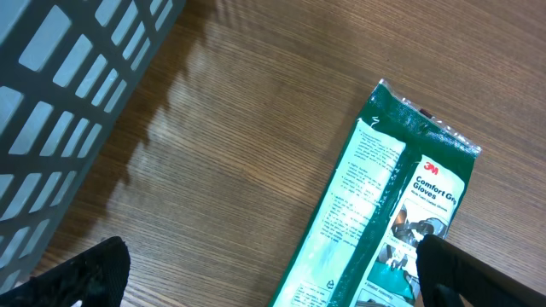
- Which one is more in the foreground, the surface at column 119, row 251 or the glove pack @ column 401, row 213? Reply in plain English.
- Between the surface at column 119, row 251 and the glove pack @ column 401, row 213, the lens is nearest to the surface at column 119, row 251.
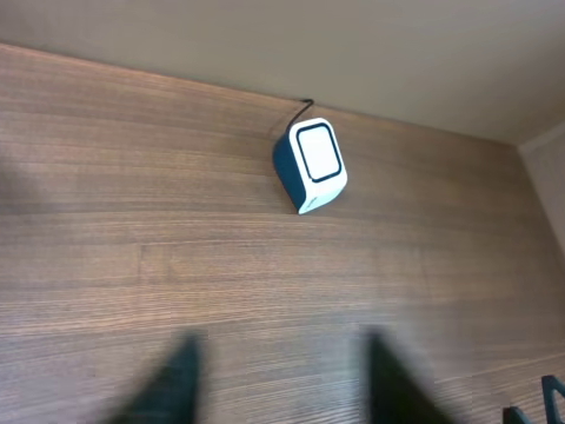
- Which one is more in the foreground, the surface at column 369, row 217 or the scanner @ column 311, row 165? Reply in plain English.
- Between the surface at column 369, row 217 and the scanner @ column 311, row 165, the lens is nearest to the scanner @ column 311, row 165.
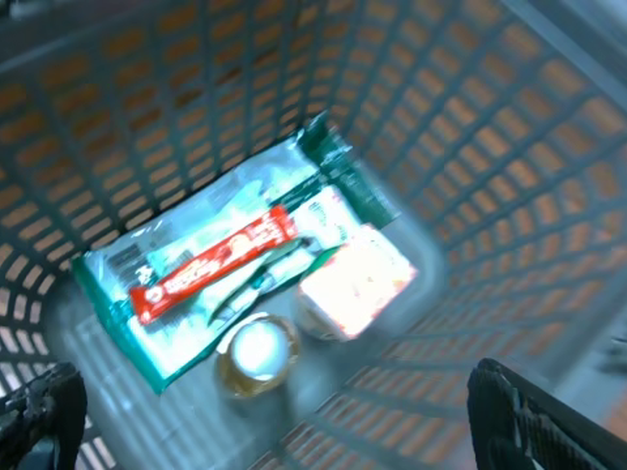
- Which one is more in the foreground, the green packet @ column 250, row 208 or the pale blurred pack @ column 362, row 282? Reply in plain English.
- Between the green packet @ column 250, row 208 and the pale blurred pack @ column 362, row 282, the lens is nearest to the pale blurred pack.
